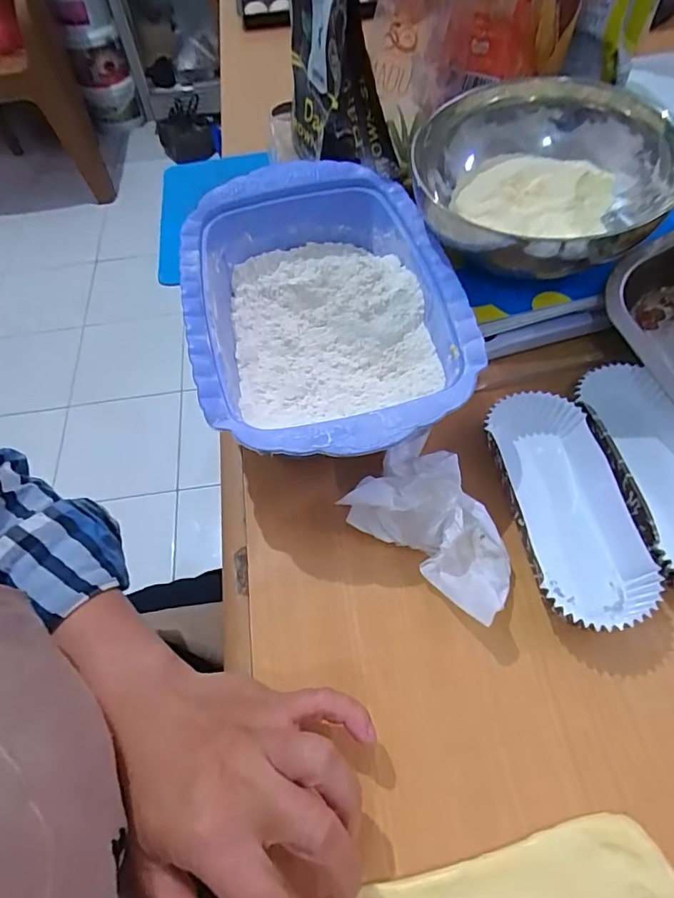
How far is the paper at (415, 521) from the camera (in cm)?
29.6
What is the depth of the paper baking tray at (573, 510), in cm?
30.6
